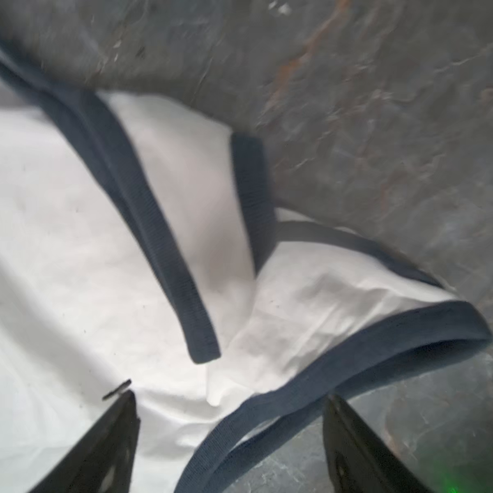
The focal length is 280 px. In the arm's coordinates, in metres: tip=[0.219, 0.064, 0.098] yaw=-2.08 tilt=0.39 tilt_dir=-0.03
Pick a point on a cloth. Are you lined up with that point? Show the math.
Cloth: at (78, 250)
Spot straight below the gripper: (257, 310)
Offset right in the picture ≈ -0.127 m
Offset up in the picture ≈ 0.035 m
Picture right, in the arm's axes = (cos(yaw), sin(yaw)) = (cos(-2.08), sin(-2.08)) = (-0.487, -0.873)
Picture up, in the arm's axes = (-sin(yaw), cos(yaw)) = (0.873, -0.487)
Move = offset right · picture right + offset up · picture up = -0.127 · (-0.487, -0.873) + 0.035 · (0.873, -0.487) = (0.092, 0.094) m
Goal = tip + move = (0.219, 0.064) + (0.092, 0.094) = (0.311, 0.158) m
Distance to move = √(0.092² + 0.094²) = 0.132 m
Lined up (within 0.02 m)? 0.132 ≥ 0.02, so no
